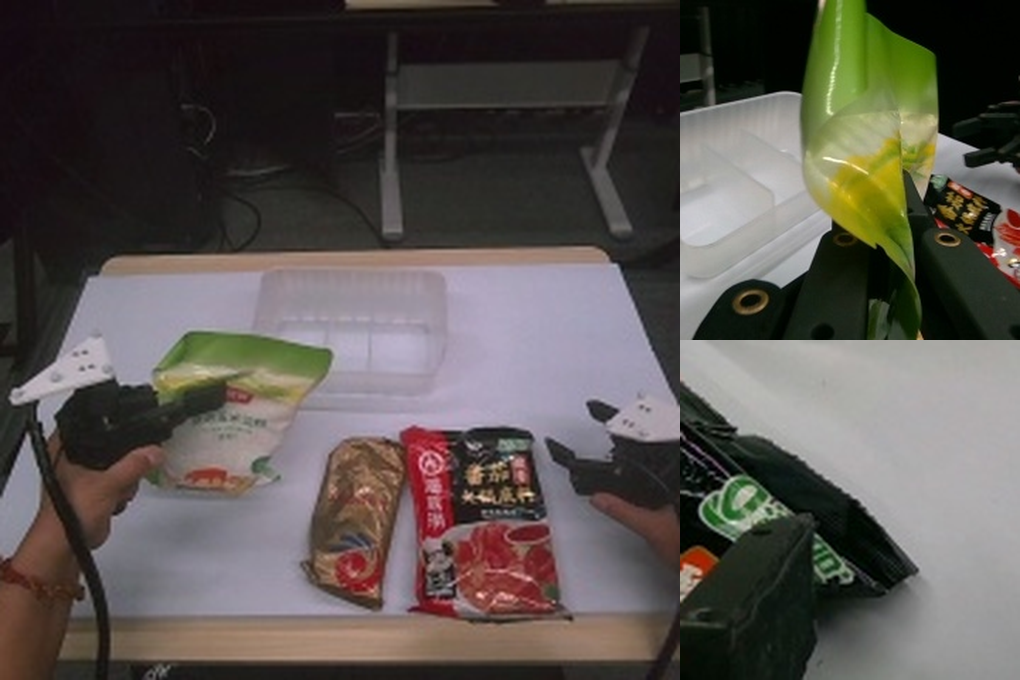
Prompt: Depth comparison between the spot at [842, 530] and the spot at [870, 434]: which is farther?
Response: spot at [870, 434]

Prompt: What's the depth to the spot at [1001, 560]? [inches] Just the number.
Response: 7.4

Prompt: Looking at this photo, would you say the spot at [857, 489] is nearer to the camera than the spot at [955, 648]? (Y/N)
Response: N

